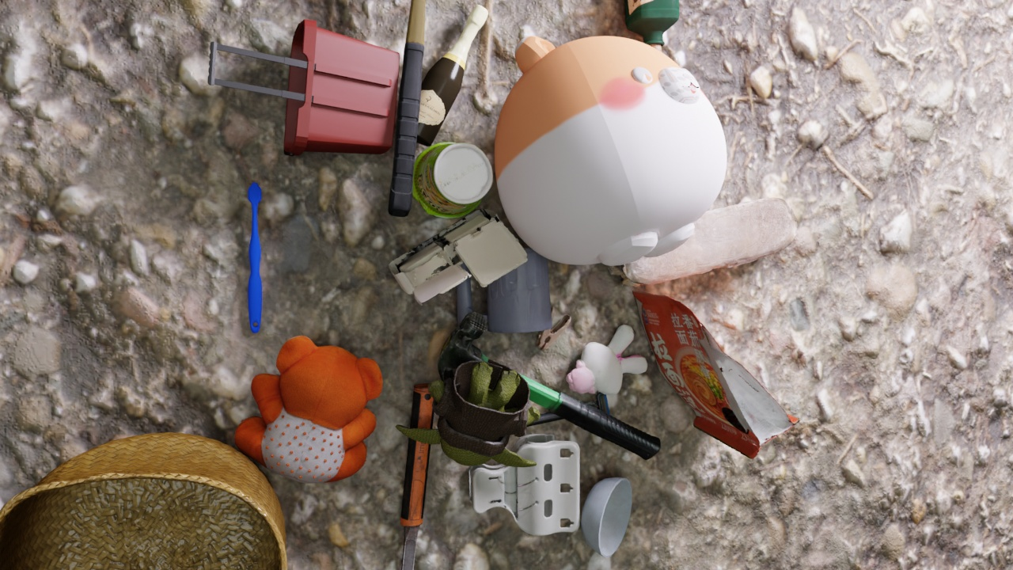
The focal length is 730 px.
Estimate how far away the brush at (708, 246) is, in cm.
99.5
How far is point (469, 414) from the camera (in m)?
0.841
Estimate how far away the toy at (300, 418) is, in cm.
87.9
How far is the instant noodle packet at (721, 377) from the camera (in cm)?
94.8
